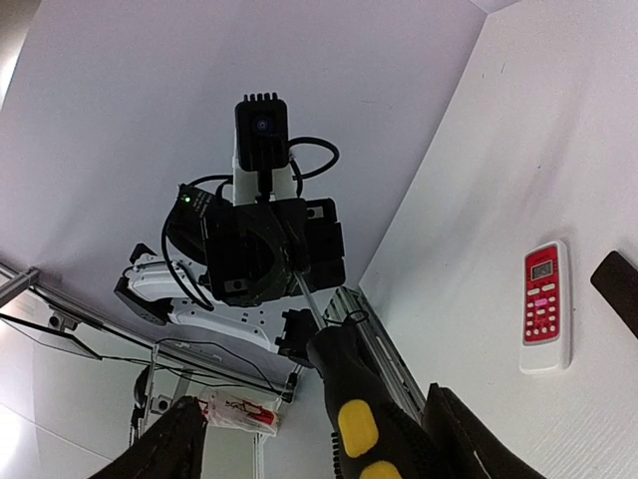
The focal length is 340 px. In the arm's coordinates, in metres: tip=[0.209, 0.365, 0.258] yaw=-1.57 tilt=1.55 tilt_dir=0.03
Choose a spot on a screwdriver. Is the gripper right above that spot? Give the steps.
Screwdriver: pixel (384, 444)
Going straight down, the gripper lands at: (622, 443)
Error right in the image: about 0.022 m, after correcting for the viewing angle (in raw pixels, the point is left of the landing spot)
Error up in the image: about -0.020 m
Image right, in the arm's axes = (cos(yaw), sin(yaw)) = (cos(-1.57), sin(-1.57)) = (0.001, -1.000)
Image up, in the arm's axes = (-sin(yaw), cos(yaw)) = (1.000, 0.001)
Move = error right * image right + error up * image up = 0.022 * (0.001, -1.000) + (-0.020) * (1.000, 0.001) = (-0.020, -0.022) m
New position = tip + move = (0.209, 0.365) + (-0.020, -0.022) = (0.189, 0.343) m
Length of the move = sqrt((-0.020)^2 + (-0.022)^2) = 0.030 m
Lined up (within 0.02 m)? 0.030 >= 0.02, so no
